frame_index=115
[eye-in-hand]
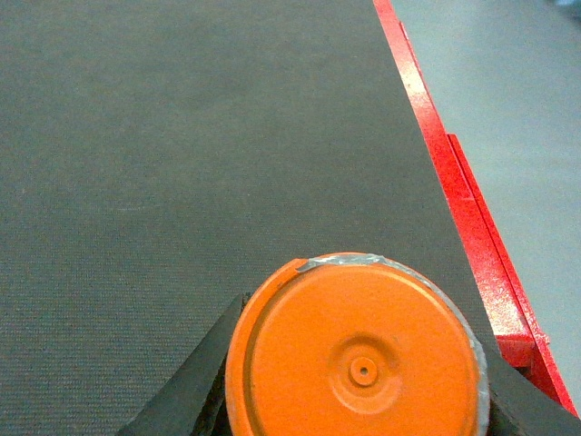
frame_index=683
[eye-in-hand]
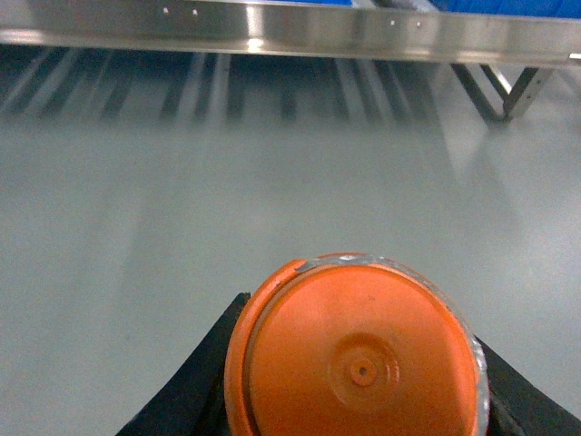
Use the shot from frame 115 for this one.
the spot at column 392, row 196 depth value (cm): 32
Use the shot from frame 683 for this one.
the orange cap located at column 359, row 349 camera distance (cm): 6
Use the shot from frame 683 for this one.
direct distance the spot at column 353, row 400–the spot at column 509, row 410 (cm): 3
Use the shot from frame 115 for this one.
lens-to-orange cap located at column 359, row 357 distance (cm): 6
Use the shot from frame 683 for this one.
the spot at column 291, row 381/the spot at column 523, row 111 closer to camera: spot at column 291, row 381
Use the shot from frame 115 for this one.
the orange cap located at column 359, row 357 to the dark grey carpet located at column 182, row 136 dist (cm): 33
